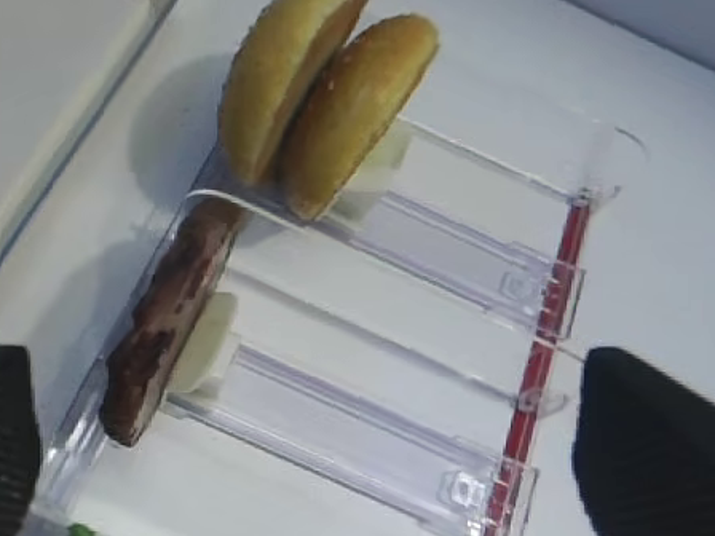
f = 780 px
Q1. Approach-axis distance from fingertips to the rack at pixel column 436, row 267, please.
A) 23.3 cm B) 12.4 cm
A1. A

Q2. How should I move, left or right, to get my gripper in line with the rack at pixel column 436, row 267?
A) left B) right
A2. B

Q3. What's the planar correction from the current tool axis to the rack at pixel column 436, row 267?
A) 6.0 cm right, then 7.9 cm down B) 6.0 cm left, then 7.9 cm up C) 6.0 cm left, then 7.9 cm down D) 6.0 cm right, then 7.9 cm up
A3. A

